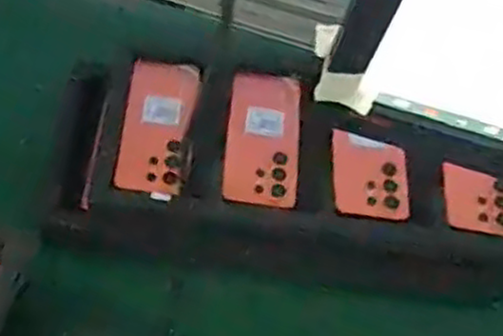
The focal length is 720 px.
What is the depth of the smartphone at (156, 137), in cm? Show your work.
Opposite edges: (169, 63), (144, 193)
Actual size across the line of sight ≈ 14.7 cm
Size in the image = √((169 - 144)² + (193 - 63)²) = 132 px
Distance = focal length × actual size / size in the image = 720 × 14.7 / 132 = 80.2 cm
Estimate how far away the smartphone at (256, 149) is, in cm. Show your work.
Opposite edges: (267, 75), (258, 205)
Actual size across the line of sight ≈ 14.4 cm
Size in the image = √((267 - 258)² + (205 - 75)²) = 130 px
Distance = focal length × actual size / size in the image = 720 × 14.4 / 130 = 79.8 cm
